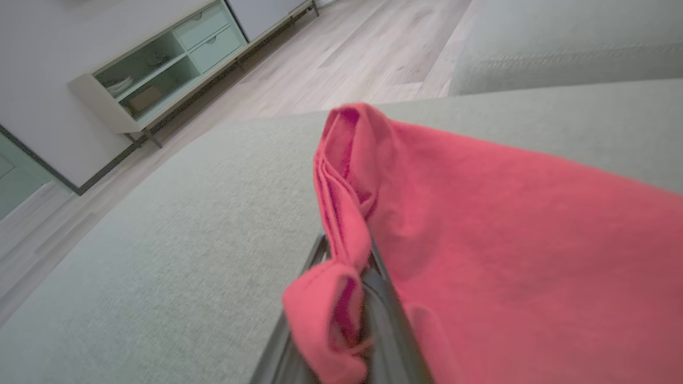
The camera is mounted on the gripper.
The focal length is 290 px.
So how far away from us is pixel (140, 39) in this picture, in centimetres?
178.2

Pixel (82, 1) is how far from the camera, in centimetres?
162.2

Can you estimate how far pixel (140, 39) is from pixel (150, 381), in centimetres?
223.1

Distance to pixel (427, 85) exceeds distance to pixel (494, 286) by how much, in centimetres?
96.0

